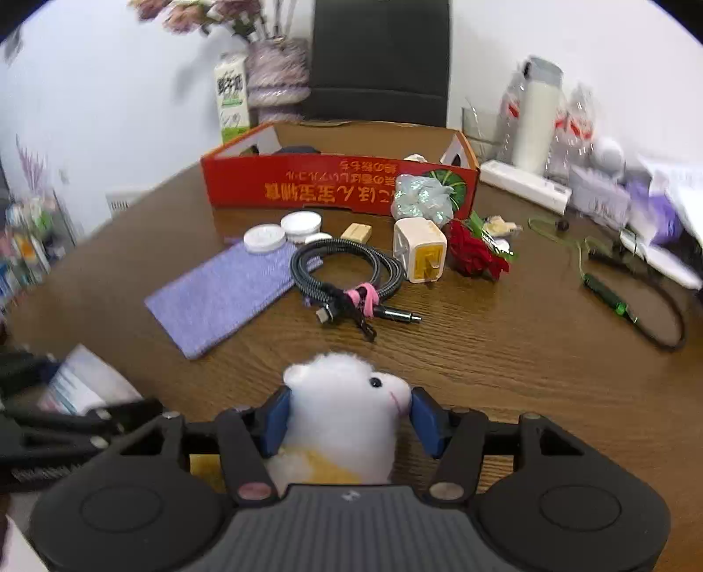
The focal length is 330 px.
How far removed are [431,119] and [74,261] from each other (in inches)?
24.09

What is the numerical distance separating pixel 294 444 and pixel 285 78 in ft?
2.11

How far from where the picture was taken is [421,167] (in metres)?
0.31

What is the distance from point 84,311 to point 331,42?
22.59 inches

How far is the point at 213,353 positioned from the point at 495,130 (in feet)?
1.92

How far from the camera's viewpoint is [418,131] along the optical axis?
0.47 metres

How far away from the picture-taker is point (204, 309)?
0.801 feet

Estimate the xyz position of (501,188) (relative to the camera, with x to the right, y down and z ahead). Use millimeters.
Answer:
(234, -201, 448)

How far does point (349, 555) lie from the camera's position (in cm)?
4.0

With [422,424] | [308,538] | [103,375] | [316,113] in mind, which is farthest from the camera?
[316,113]

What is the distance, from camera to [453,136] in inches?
18.34

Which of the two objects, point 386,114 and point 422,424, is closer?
point 422,424

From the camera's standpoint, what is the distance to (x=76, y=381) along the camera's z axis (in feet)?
0.45

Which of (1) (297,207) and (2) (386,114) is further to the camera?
(2) (386,114)

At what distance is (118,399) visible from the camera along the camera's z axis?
0.469ft

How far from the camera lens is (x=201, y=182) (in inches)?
18.87

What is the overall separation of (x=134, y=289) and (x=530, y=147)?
59.6cm

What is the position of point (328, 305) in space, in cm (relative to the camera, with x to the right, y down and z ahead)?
(-1.6, -0.8, 21.7)

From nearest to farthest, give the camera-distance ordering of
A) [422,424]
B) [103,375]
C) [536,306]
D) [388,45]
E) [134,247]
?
[422,424] → [103,375] → [536,306] → [134,247] → [388,45]

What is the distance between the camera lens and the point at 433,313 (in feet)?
0.81

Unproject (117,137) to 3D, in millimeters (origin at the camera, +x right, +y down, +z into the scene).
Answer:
(-833, -635, 800)

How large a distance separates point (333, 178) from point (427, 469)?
301 mm

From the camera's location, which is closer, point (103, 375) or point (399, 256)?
point (103, 375)
